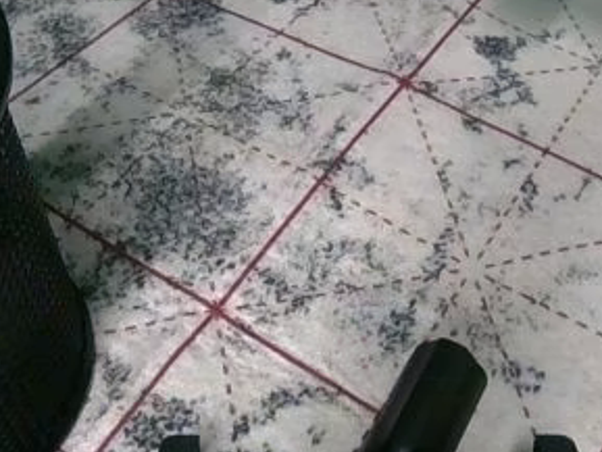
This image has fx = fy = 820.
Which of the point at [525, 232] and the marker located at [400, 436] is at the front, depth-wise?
The marker located at [400, 436].
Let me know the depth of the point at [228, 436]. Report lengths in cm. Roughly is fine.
19 cm.
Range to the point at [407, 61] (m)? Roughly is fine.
0.27 m.
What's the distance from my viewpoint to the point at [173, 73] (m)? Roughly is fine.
0.27 m.
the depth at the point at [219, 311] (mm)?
214 mm.
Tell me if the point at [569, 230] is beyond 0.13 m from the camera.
Yes.
